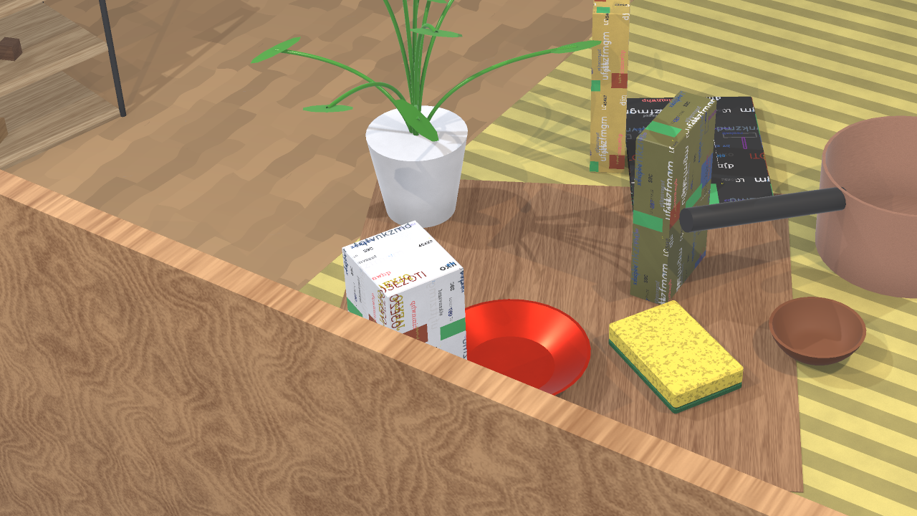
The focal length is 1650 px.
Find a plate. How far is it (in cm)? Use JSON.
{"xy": [527, 342], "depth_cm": 149.5}
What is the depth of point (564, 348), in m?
1.477
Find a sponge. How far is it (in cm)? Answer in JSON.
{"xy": [675, 356], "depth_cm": 144.3}
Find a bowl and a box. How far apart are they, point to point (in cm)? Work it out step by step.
Bowl: pixel (817, 330), depth ≈ 149.6 cm
Box: pixel (669, 191), depth ≈ 145.8 cm
Difference across the image ≈ 18.6 cm
Depth difference = 149.6 - 145.8 = 3.8 cm
Distance = √(difference across the image² + depth difference²) = √(18.6² + 3.8²) = 19.0 cm
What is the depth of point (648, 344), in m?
1.457
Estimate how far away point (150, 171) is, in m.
2.909
